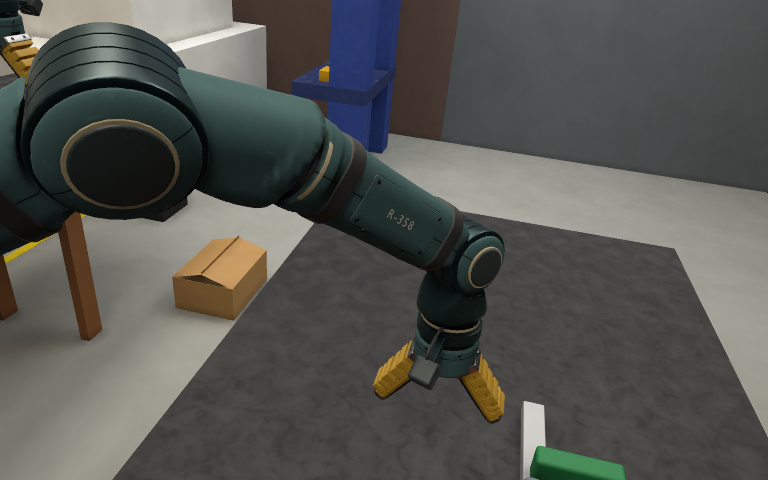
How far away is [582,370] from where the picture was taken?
1.04 meters

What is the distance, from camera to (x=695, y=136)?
4.41 meters

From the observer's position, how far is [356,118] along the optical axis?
3656 mm

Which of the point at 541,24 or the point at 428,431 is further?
the point at 541,24

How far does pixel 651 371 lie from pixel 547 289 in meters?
0.29

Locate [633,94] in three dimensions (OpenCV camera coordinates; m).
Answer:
(1.954, -1.139, 4.372)

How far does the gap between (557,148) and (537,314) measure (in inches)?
149.63

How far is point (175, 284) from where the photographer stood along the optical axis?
95.01 inches

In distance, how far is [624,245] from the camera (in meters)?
1.51

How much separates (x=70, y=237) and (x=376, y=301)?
141.2 centimetres

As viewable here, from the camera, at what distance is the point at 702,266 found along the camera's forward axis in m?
3.27

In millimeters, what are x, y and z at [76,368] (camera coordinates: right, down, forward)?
(-1157, 483, 2100)

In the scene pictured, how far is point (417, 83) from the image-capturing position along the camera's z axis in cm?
470.9

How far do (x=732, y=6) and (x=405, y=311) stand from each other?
413.8 cm

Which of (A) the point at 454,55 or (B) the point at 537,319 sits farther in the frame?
(A) the point at 454,55

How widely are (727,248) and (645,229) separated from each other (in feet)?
1.59

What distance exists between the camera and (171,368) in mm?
2144

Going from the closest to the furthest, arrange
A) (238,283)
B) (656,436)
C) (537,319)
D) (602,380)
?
(656,436), (602,380), (537,319), (238,283)

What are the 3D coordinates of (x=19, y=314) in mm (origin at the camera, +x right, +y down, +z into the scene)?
(-1531, 313, 2345)

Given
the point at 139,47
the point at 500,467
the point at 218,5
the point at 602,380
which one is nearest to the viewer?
the point at 139,47

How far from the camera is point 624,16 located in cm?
414.7

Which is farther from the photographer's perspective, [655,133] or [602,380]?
[655,133]

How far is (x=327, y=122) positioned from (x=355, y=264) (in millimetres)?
910
